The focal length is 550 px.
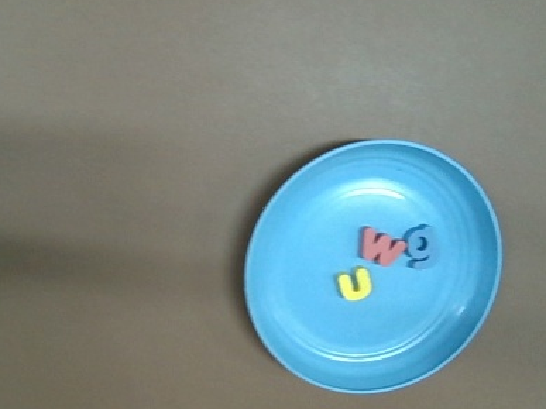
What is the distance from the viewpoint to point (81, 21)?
1.191 feet

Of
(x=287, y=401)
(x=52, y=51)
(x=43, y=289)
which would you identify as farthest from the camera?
(x=287, y=401)

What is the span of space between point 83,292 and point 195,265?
85mm

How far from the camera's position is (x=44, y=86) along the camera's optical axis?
0.366 m

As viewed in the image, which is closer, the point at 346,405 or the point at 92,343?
the point at 92,343

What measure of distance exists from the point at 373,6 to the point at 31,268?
0.307 m

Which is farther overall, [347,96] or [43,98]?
[347,96]

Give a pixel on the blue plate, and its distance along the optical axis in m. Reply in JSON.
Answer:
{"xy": [304, 327], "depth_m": 0.419}

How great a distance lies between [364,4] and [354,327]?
0.239 m

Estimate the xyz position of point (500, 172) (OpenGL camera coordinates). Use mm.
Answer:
(175, 24, -430)

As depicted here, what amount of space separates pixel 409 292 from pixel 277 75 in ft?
0.639

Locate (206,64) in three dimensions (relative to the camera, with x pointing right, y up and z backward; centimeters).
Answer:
(-4.6, 9.7, -38.1)

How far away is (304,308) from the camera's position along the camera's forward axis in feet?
1.367

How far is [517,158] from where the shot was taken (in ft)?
1.410

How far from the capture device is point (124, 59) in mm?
372

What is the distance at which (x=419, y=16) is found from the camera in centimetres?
39.8

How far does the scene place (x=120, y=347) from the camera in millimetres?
407

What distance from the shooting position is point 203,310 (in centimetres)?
41.2
